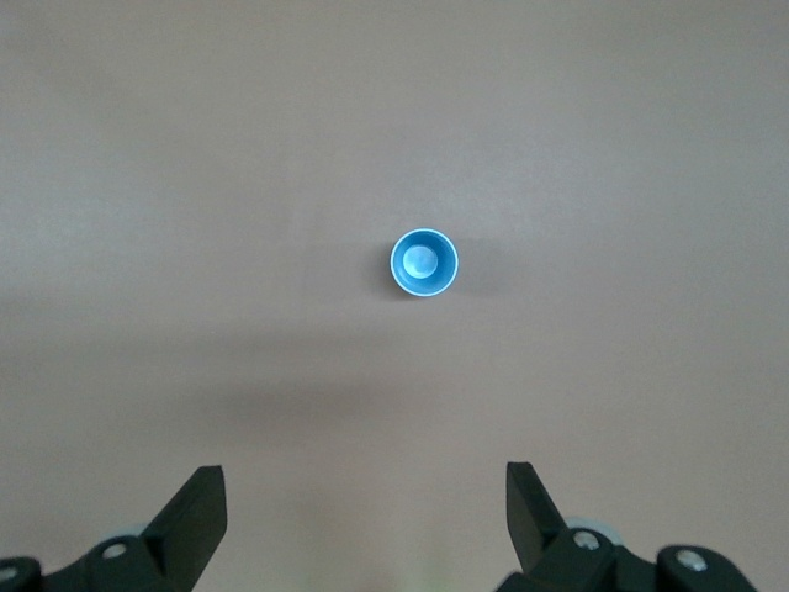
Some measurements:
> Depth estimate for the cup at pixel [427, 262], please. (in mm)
648 millimeters
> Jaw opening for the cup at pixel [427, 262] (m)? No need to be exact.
0.09 meters
